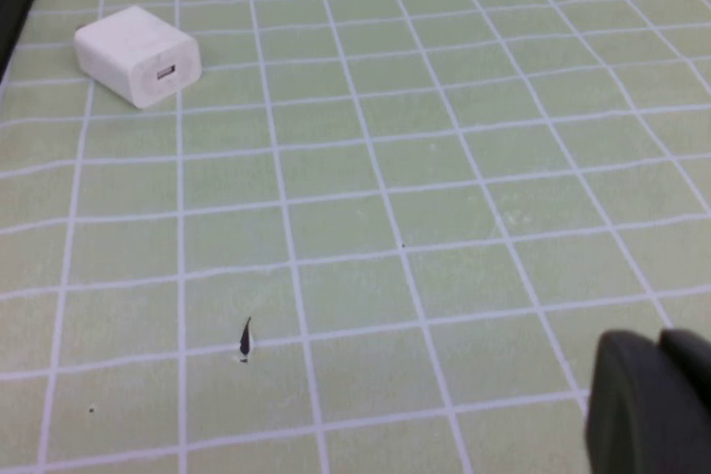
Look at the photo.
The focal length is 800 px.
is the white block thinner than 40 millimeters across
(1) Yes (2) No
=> (2)
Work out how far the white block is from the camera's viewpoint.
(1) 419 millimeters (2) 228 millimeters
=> (1)
